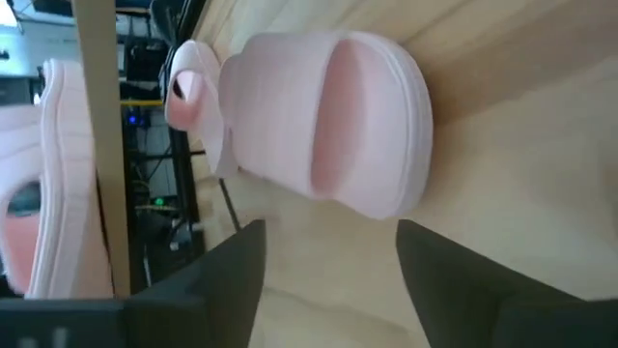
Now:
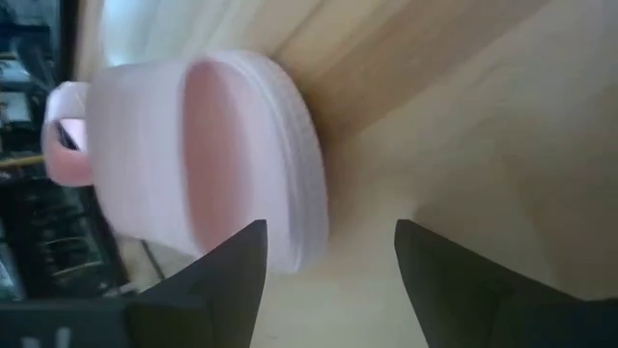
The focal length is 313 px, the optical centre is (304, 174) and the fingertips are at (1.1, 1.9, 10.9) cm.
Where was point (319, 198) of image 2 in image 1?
[424, 163]
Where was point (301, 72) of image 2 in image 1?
[424, 60]
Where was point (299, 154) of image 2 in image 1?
[418, 124]
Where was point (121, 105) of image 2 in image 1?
[269, 62]
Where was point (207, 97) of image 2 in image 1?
[342, 67]
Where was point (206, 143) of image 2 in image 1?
[333, 103]
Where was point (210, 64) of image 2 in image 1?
[352, 42]
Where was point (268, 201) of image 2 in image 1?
[377, 157]
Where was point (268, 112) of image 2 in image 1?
[400, 87]
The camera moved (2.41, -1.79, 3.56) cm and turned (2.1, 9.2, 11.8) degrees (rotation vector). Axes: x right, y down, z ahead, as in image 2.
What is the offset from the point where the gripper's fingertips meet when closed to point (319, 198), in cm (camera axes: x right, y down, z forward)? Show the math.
In image 1: (424, 163)
Lens distortion: small
Corrected for the turn = (424, 163) rotated by (-2.1, -9.2, -11.8) degrees = (366, 157)
Shift in x = 366 - 319 = 47 px
Pixels from centre = 366 - 304 = 62 px
Depth = (focal length · move right - pixels from centre · move ahead) / shift = (313 · 2.41 - 62 · 3.56) / 47 = (754.33 - 220.72) / 47 = 533.61 / 47 = 11.4 cm
Right of the camera = (x - centre x) · depth / focal length = (319 - 304) · 11.4 / 313 = 0.5 cm
Down from the camera = (y - centre y) · depth / focal length = (198 - 174) · 11.4 / 313 = 0.9 cm
Offset = (right, down, depth) - fingertips = (0.5, 0.9, 11.4) - (1.1, 1.9, 10.9) = (-0.6, -1.0, 0.5) cm
If I closed now, would that point be between the fingertips? maybe
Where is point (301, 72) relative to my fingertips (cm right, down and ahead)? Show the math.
In image 1: (424, 60)
Lens distortion: small
Corrected for the turn = (424, 60) rotated by (-2.1, -9.2, -11.8) degrees = (346, 61)
Shift in x = 346 - 301 = 45 px
Pixels from centre = 346 - 304 = 42 px
Depth = (focal length · move right - pixels from centre · move ahead) / shift = (313 · 2.41 - 42 · 3.56) / 45 = (754.33 - 149.52) / 45 = 604.81 / 45 = 13.4 cm
Right of the camera = (x - centre x) · depth / focal length = (301 - 304) · 13.4 / 313 = -0.1 cm
Down from the camera = (y - centre y) · depth / focal length = (72 - 174) · 13.4 / 313 = -4.4 cm
Offset = (right, down, depth) - fingertips = (-0.1, -4.4, 13.4) - (1.1, 1.9, 10.9) = (-1.2, -6.3, 2.5) cm
If I closed now, would that point be between the fingertips? no
